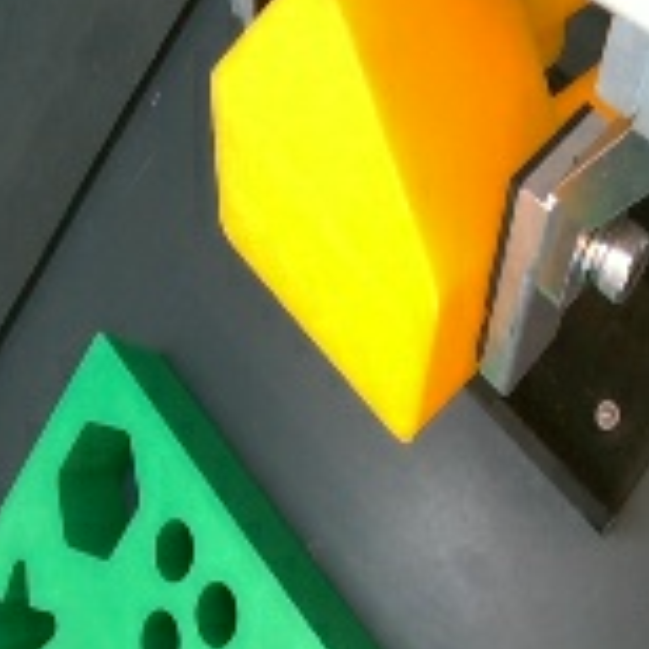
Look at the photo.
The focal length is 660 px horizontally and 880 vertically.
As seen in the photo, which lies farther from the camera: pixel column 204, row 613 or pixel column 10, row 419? Pixel column 10, row 419
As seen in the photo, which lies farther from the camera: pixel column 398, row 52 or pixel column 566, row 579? Pixel column 566, row 579
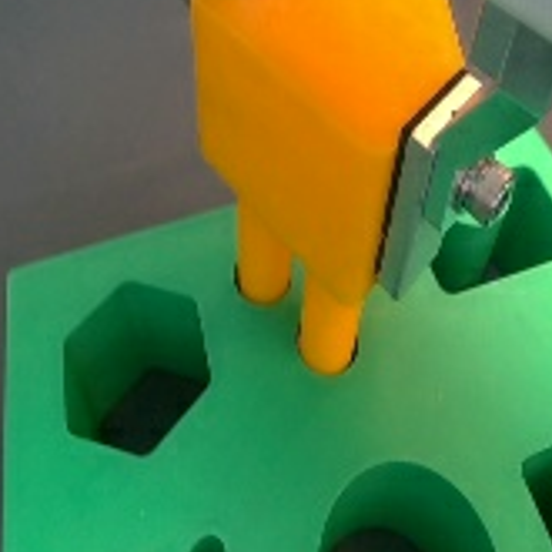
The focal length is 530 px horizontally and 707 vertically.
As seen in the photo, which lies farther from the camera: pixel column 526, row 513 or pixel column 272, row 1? Pixel column 526, row 513
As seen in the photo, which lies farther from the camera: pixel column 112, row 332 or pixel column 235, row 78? Pixel column 112, row 332
